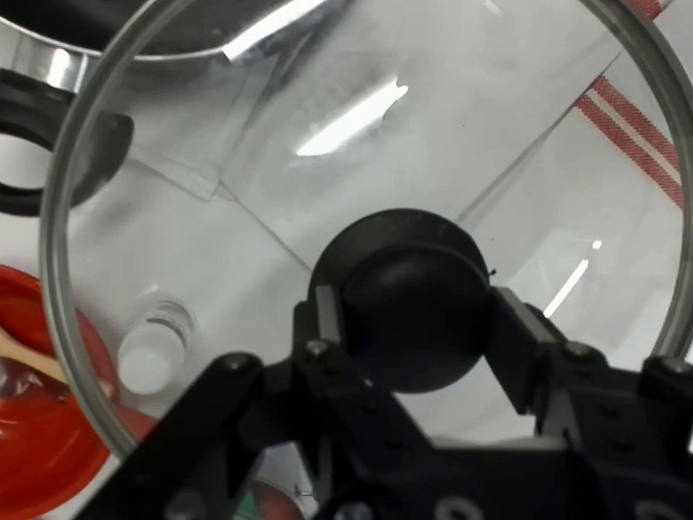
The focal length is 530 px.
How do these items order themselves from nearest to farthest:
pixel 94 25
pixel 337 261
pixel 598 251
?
pixel 337 261 < pixel 94 25 < pixel 598 251

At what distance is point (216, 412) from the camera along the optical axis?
3.94 inches

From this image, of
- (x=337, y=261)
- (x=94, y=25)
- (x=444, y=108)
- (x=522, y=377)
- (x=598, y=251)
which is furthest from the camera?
(x=598, y=251)

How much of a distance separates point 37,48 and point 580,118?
1.031ft

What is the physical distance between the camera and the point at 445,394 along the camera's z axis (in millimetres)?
388

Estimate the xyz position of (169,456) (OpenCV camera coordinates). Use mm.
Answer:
(-30, 34, 89)

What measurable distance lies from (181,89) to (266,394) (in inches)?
10.25

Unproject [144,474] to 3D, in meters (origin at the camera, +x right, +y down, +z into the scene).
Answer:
(-0.033, 0.035, 0.085)

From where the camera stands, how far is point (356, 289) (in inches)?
6.01

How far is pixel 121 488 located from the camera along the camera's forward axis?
0.269 ft

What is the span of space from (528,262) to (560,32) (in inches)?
5.79

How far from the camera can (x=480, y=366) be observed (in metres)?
0.386

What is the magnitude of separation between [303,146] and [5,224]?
0.659 ft

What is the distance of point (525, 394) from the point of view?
0.143 m

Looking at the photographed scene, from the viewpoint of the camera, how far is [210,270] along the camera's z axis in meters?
0.353

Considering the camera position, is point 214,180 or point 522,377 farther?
point 214,180

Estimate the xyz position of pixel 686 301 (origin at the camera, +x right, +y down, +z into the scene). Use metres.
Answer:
(0.130, 0.016, 0.212)

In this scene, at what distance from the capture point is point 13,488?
0.334 m

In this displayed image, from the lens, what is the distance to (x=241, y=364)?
115mm

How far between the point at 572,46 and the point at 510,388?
272 mm

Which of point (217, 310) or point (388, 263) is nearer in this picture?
point (388, 263)

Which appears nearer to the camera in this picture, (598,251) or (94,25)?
(94,25)

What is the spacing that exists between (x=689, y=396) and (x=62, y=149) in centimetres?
19.7
